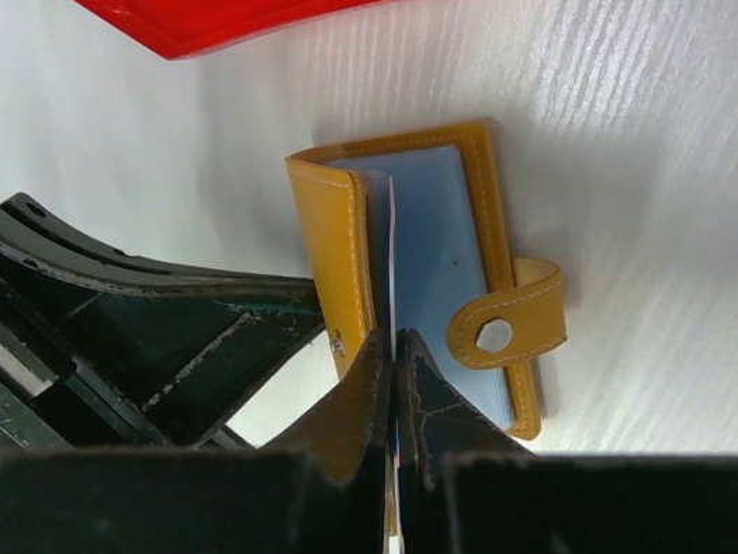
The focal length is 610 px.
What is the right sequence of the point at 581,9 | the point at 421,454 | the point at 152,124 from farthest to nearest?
the point at 152,124, the point at 581,9, the point at 421,454

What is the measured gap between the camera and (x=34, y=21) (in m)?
0.315

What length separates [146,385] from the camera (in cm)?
21.1

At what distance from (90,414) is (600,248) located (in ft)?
0.538

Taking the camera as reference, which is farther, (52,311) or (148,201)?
(148,201)

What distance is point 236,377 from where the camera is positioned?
0.727 ft

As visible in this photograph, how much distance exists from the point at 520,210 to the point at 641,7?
0.199ft

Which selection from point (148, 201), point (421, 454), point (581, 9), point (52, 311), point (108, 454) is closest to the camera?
point (108, 454)

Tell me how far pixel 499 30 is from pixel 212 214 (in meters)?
0.163

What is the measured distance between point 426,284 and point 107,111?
0.698 feet

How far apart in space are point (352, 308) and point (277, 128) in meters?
0.093

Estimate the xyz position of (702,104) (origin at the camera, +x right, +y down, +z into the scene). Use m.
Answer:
(0.076, -0.039, 0.133)

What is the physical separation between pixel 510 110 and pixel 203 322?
125 millimetres

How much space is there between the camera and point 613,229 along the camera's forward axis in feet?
0.517

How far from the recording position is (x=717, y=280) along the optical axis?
0.145 metres

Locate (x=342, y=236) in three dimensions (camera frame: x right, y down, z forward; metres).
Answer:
(-0.007, -0.010, 0.159)

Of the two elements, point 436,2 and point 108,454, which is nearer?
point 108,454

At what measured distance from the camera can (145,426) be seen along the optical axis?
204 mm

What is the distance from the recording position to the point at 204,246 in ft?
0.959

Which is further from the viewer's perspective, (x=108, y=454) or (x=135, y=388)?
(x=135, y=388)

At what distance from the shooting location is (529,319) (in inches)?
6.21

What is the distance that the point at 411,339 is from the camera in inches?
5.13

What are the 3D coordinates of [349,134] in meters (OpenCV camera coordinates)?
(-0.006, -0.048, 0.205)
